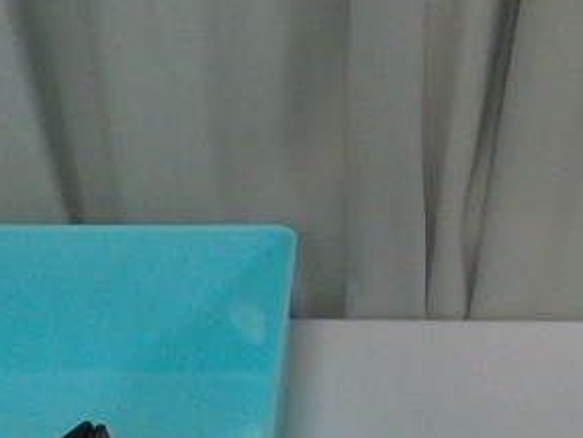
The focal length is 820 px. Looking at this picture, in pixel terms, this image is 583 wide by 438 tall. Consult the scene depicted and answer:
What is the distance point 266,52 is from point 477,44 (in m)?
0.12

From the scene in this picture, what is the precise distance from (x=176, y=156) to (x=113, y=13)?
0.291 ft

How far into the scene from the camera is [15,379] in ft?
1.66

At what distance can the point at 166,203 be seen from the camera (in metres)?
0.51

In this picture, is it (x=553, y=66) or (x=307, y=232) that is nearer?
(x=553, y=66)

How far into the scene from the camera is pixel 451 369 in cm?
50.2

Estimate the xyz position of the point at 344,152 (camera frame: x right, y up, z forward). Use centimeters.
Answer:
(3.3, 4.0, 49.8)

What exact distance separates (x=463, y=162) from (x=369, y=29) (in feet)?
0.34

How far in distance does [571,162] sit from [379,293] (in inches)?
5.97

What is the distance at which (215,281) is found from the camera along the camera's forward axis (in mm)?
471

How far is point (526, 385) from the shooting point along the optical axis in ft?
1.59

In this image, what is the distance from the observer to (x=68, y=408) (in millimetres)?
481

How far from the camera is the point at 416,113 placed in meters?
0.46

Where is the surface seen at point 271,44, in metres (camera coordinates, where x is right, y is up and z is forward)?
(-0.011, 0.097, 0.463)

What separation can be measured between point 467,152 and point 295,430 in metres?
0.19

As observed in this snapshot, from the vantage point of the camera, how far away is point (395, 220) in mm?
502

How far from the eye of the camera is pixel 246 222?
525 millimetres

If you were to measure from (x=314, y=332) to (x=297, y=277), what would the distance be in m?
0.04

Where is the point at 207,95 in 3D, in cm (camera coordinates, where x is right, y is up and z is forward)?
(-4.6, 6.9, 46.8)
